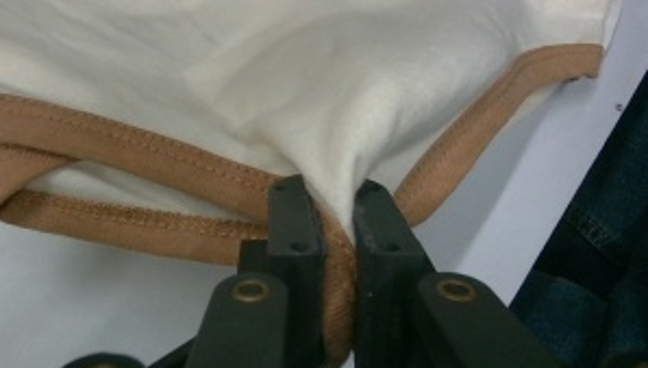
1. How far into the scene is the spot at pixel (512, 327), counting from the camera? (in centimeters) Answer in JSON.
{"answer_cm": 6.4}
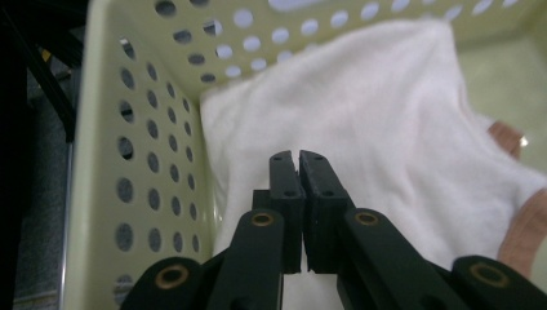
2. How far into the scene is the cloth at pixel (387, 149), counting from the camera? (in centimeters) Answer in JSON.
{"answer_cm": 12.8}
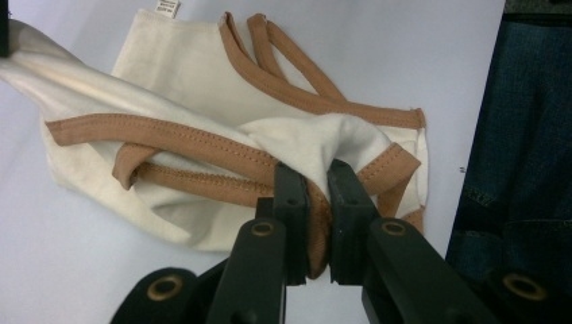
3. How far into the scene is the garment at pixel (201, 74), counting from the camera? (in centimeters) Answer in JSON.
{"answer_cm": 21.0}
